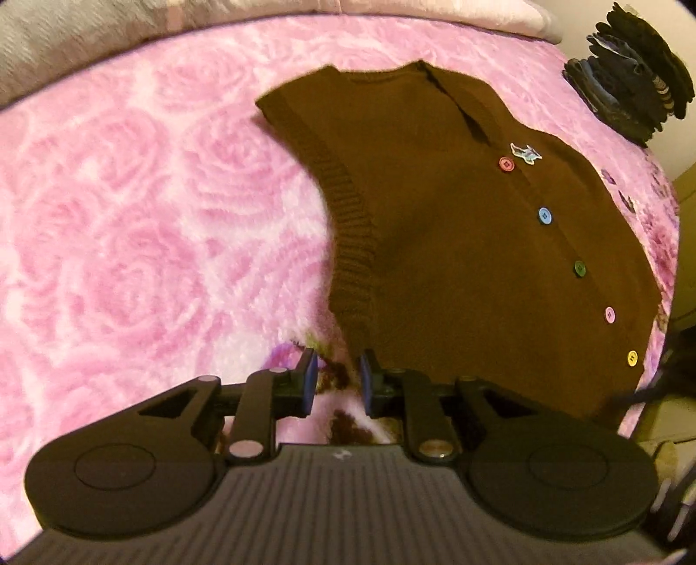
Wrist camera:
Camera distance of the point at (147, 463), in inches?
approx. 1.9 in
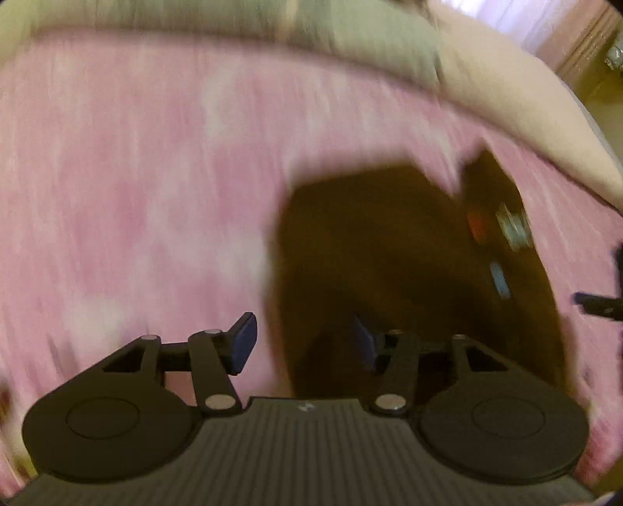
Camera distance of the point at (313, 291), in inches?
approx. 8.8 in
